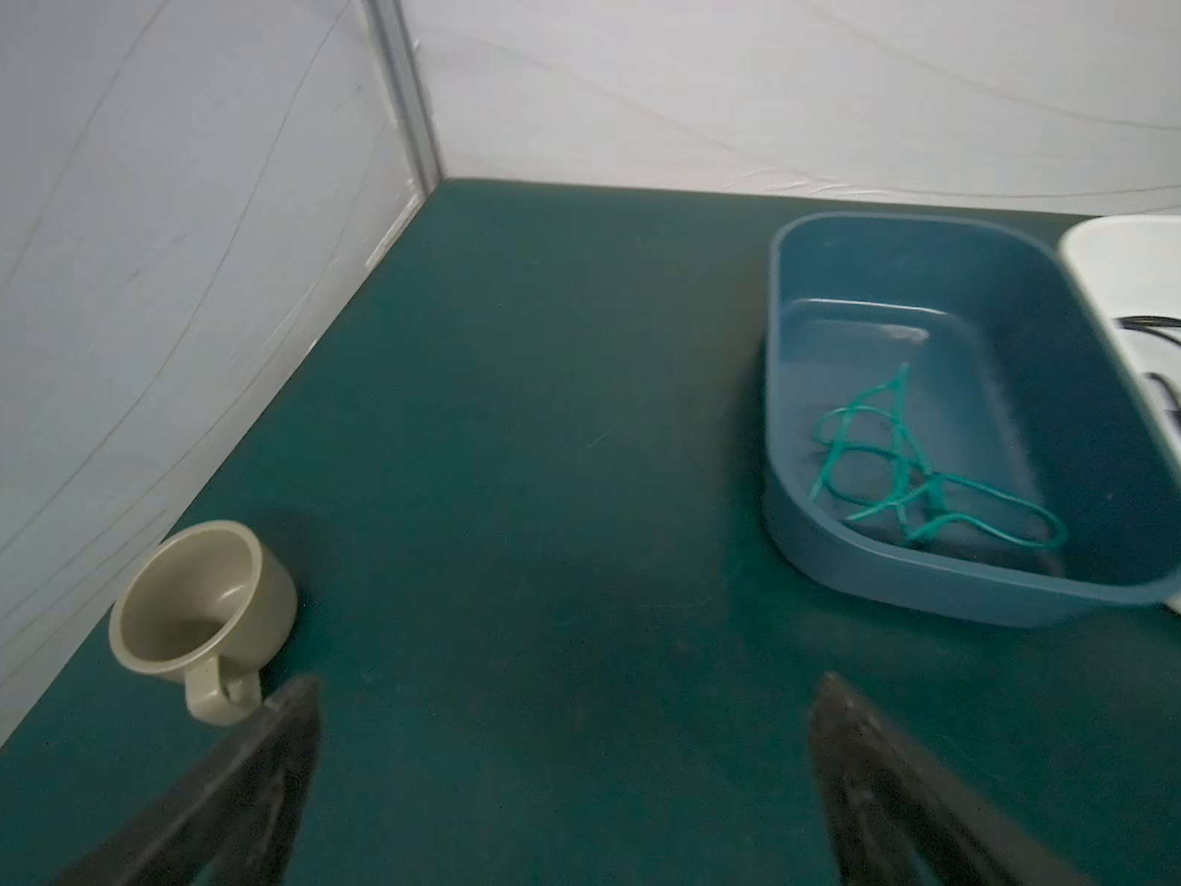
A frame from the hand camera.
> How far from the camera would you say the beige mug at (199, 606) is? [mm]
263 millimeters
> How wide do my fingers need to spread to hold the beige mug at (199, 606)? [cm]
7.4 centimeters
